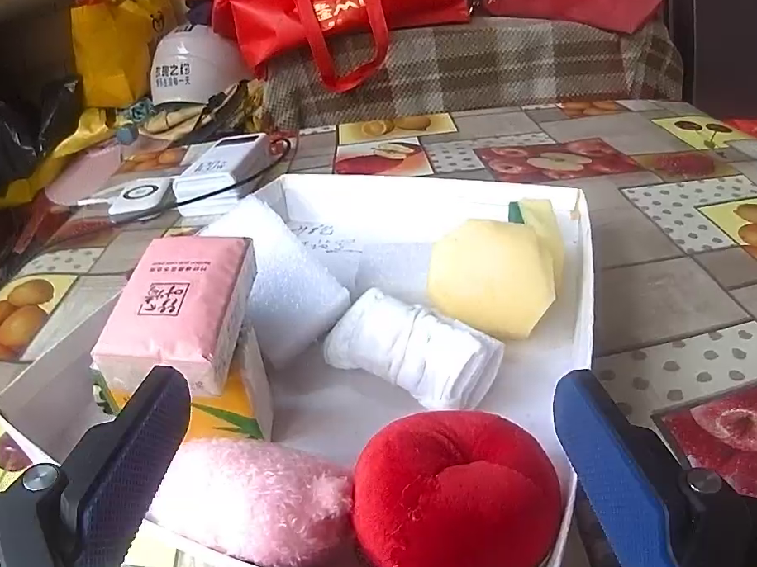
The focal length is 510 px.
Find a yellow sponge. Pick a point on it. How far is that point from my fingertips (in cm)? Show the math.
Where the fingertips would meet: pixel (369, 378), depth ~ 13.1 cm
Yellow sponge: pixel (493, 278), depth ~ 25.6 cm
Ahead = object depth - fingertip depth = 25.6 - 13.1 = 12.5 cm
Right of the fingertips ~ 6.3 cm
Down from the fingertips ~ -1.8 cm
Distance = sqrt(ahead**2 + right**2 + down**2) = sqrt(12.5**2 + 6.3**2 + (-1.8)**2) = 14.1 cm
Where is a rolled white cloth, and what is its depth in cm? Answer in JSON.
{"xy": [416, 350], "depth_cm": 22.2}
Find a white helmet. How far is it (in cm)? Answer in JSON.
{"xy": [192, 59], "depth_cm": 87.6}
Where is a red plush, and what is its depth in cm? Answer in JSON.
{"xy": [455, 502], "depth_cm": 12.7}
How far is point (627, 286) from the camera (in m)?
0.303
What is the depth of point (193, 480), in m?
0.141
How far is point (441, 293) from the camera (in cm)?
26.6
